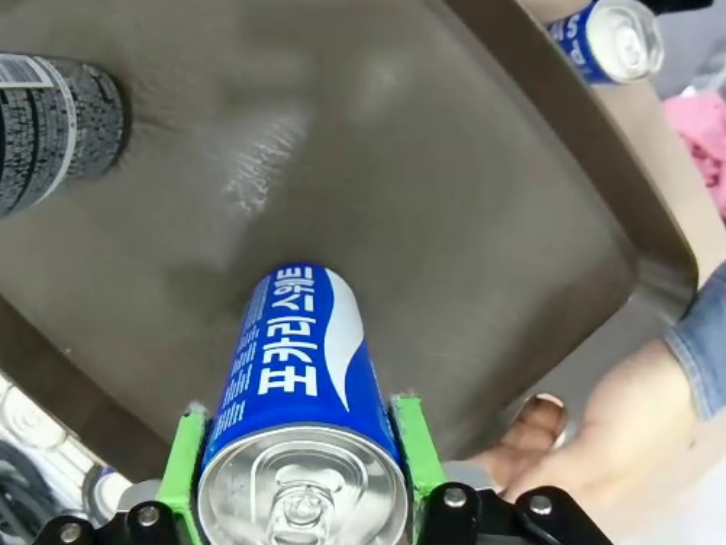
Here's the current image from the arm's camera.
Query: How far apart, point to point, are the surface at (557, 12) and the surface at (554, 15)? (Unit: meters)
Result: 0.004 m.
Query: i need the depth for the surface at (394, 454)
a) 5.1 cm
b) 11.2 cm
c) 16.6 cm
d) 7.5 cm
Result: b) 11.2 cm
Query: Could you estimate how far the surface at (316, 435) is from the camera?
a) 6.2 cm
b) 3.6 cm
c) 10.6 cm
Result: c) 10.6 cm
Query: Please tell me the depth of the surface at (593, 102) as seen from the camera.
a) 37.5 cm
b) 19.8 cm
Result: b) 19.8 cm
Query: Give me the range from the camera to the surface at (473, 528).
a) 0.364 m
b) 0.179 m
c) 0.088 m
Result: c) 0.088 m
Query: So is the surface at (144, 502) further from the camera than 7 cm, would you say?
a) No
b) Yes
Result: b) Yes
